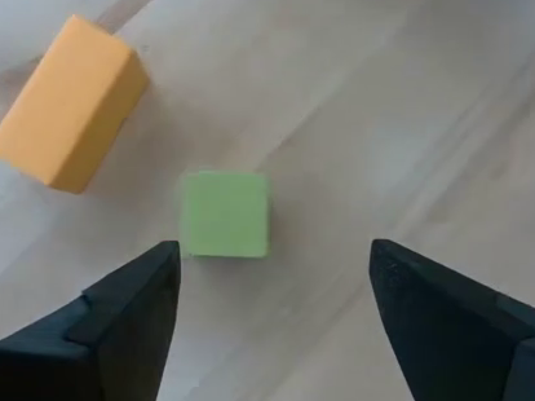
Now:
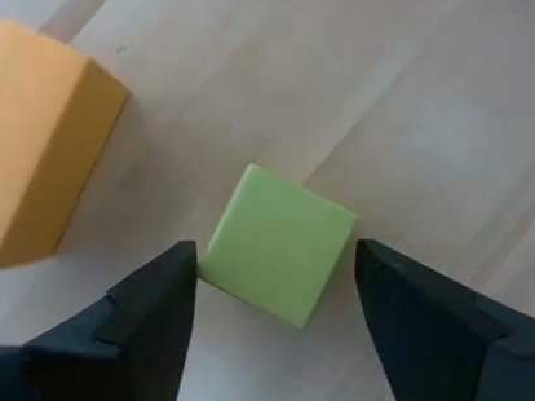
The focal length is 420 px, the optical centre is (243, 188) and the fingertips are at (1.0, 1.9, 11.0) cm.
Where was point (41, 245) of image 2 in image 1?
[80, 179]
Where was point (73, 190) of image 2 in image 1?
[105, 144]
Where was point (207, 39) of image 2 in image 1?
[210, 47]
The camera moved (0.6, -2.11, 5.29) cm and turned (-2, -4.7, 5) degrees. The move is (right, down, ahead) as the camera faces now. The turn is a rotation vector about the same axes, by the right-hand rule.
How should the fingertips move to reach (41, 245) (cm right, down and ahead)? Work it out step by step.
Match in image 1: (80, 179)
Lens distortion: small
With the camera's turn undone = (80, 179) rotated by (2, 4.7, -5) degrees = (118, 177)
Parallax in x = 118 - 41 = 77 px
Pixels from centre = 118 - 243 = -125 px
Depth = (focal length × move right - pixels from centre × move ahead) / parallax = (420 × 0.6 - (-125) × 5.29) / 77 = (252 - (-661.25)) / 77 = 913.25 / 77 = 11.9 cm
Right of the camera = (x - centre x) × depth / focal length = (41 - 243) × 11.9 / 420 = -5.7 cm
Down from the camera = (y - centre y) × depth / focal length = (245 - 188) × 11.9 / 420 = 1.6 cm
Offset = (right, down, depth) - fingertips = (-5.7, 1.6, 11.9) - (1.0, 1.9, 11.0) = (-6.7, -0.3, 0.9) cm
If I closed now, would that point be between the fingertips? no
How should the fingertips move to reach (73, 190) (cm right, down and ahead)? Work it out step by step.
Match in image 1: (105, 144)
Lens distortion: small
With the camera's turn undone = (105, 144) rotated by (2, 4.7, -5) degrees = (138, 141)
Parallax in x = 138 - 73 = 65 px
Pixels from centre = 138 - 243 = -105 px
Depth = (focal length × move right - pixels from centre × move ahead) / parallax = (420 × 0.6 - (-105) × 5.29) / 65 = (252 - (-555.45)) / 65 = 807.45 / 65 = 12.4 cm
Right of the camera = (x - centre x) × depth / focal length = (73 - 243) × 12.4 / 420 = -5.0 cm
Down from the camera = (y - centre y) × depth / focal length = (190 - 188) × 12.4 / 420 = 0.1 cm
Offset = (right, down, depth) - fingertips = (-5.0, 0.1, 12.4) - (1.0, 1.9, 11.0) = (-6.0, -1.8, 1.4) cm
If I closed now, would that point be between the fingertips? no
